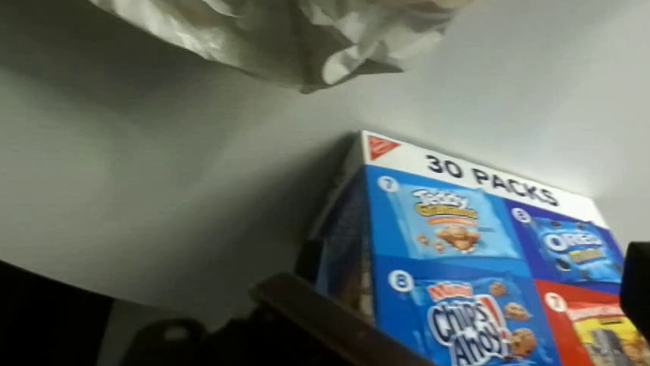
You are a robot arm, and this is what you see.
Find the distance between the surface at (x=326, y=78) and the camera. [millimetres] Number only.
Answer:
288
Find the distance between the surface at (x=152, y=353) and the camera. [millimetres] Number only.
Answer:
100
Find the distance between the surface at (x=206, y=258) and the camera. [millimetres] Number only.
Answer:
565
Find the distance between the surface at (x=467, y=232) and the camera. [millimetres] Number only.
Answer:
391
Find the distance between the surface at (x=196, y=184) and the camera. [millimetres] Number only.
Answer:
490
